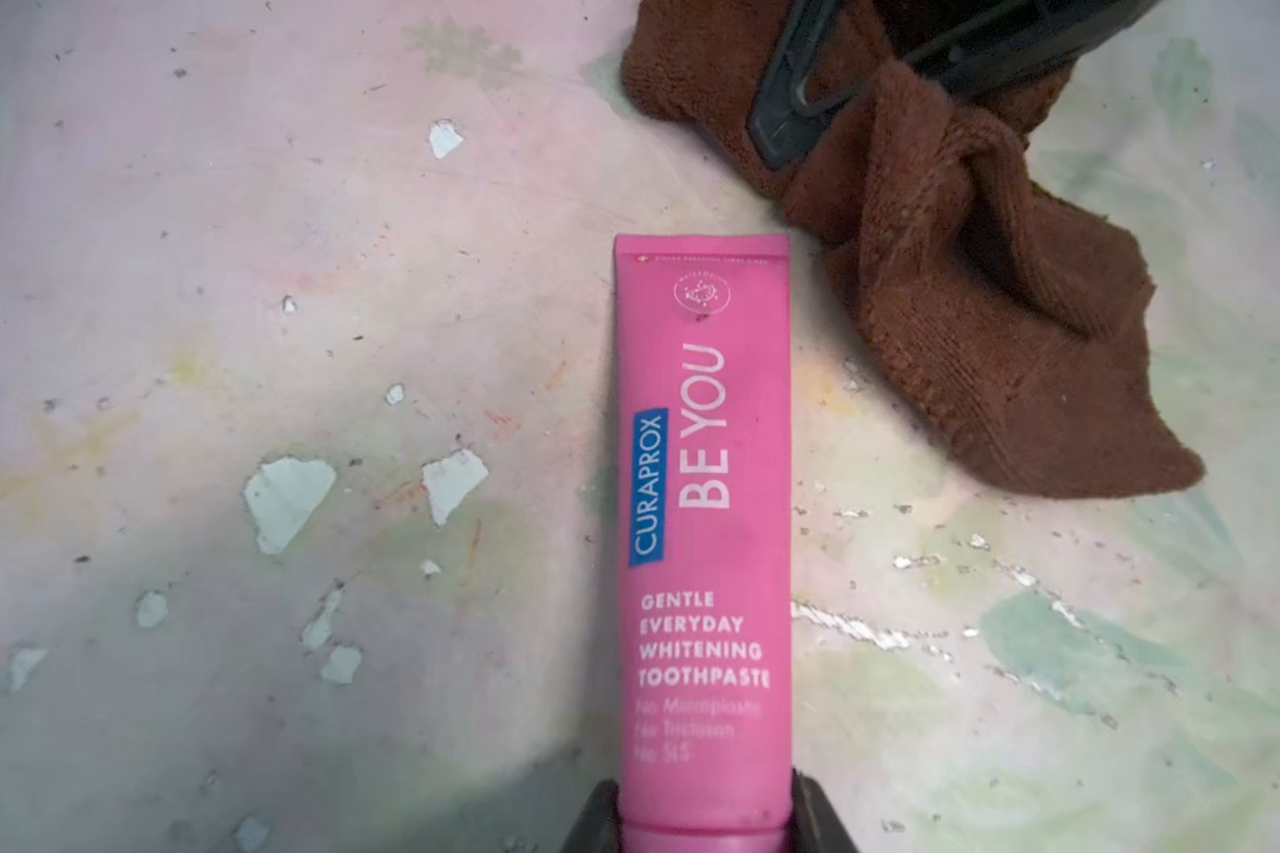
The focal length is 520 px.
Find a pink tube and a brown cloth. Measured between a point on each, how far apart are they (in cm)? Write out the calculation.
Pink tube: pixel (701, 289), depth ≈ 12.2 cm
Brown cloth: pixel (993, 289), depth ≈ 13.1 cm
Offset across the image ≈ 7.4 cm
Depth offset = 13.1 − 12.2 = 0.9 cm
Straight-line distance = √(offset across the image² + depth offset²) = √(7.4² + 0.9²) = 7.5 cm
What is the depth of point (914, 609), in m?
0.116
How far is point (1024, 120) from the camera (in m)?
0.127
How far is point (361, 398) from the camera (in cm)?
11.9
